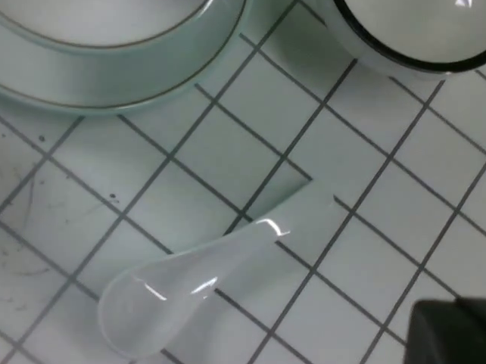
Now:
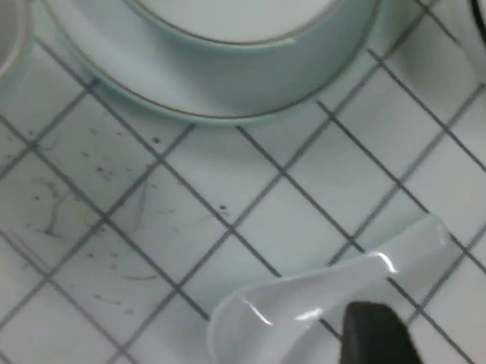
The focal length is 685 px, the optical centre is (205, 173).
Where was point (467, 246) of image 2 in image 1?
[353, 207]
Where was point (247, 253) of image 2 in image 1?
[139, 236]
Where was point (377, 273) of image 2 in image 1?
[266, 239]
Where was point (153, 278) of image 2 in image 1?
[45, 271]
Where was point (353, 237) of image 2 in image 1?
[244, 210]
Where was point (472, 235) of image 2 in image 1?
[357, 197]
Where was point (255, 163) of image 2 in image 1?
[142, 151]
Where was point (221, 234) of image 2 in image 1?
[112, 221]
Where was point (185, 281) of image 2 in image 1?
[78, 271]
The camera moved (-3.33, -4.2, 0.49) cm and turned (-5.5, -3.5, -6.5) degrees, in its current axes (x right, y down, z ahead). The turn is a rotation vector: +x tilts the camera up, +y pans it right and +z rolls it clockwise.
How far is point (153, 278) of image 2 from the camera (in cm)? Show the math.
Match in image 1: (45, 271)
Lens distortion: small
Corrected for the turn = (45, 271) rotated by (5.5, 3.5, 6.5) degrees = (83, 188)
Shift in y = 188 - 278 = -90 px
Pixels from centre = 188 - 173 = 15 px
Depth = (focal length * move down - pixels from centre * move ahead) / shift = (685 * (-4.2) - 15 * 0.49) / (-90) = (-2877 - 7.35) / (-90) = -2884.35 / (-90) = 32.0 cm
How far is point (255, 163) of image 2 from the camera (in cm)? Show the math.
Match in image 1: (142, 151)
Lens distortion: small
Corrected for the turn = (142, 151) rotated by (5.5, 3.5, 6.5) degrees = (190, 80)
Shift in y = 80 - 163 = -83 px
Pixels from centre = 80 - 173 = -93 px
Depth = (focal length * move down - pixels from centre * move ahead) / shift = (685 * (-4.2) - (-93) * 0.49) / (-83) = (-2877 - (-45.57)) / (-83) = -2831.43 / (-83) = 34.1 cm
